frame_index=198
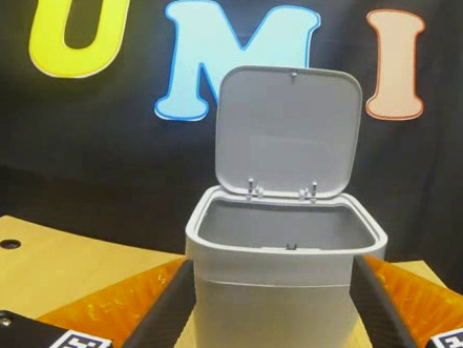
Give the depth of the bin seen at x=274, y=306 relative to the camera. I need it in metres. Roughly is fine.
0.29 metres
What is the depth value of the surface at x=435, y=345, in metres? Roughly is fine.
0.07 metres
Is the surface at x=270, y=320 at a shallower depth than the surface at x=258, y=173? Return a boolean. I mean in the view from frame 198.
True
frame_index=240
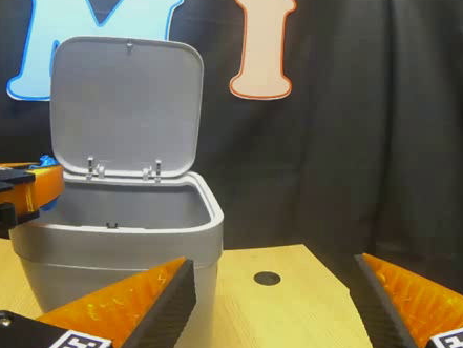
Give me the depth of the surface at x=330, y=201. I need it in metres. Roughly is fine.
0.87 metres
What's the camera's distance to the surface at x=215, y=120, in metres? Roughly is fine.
0.74 metres
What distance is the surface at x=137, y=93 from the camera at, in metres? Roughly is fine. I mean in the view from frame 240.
0.39 metres
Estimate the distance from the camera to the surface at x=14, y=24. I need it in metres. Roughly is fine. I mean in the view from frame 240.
0.53 metres
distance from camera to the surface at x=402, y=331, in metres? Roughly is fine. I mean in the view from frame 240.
0.08 metres
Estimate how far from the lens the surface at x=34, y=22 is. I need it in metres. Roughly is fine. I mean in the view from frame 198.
0.64 metres
